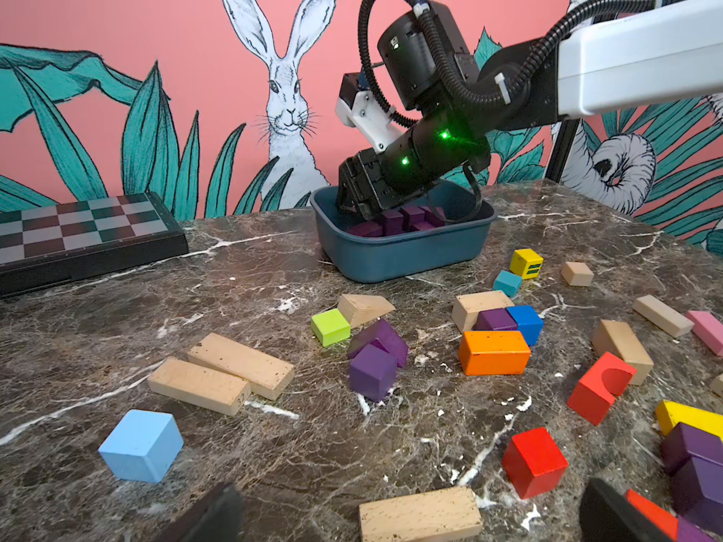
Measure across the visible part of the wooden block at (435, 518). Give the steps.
Real size ≈ 7.5 cm
Endpoints: (360, 532), (479, 511)
Size in the image = sqrt((479 - 360)^2 + (532 - 511)^2) = 121 px
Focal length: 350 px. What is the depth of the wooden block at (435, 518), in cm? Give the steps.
Depth = focal length * real size / size in the image = 350 * 7.5 / 121 = 21.7 cm
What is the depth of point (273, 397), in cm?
28.0
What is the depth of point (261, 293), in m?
0.39
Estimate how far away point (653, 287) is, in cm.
49.4
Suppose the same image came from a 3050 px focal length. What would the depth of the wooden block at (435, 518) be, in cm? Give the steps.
Depth = focal length * real size / size in the image = 3050 * 7.5 / 121 = 189.0 cm
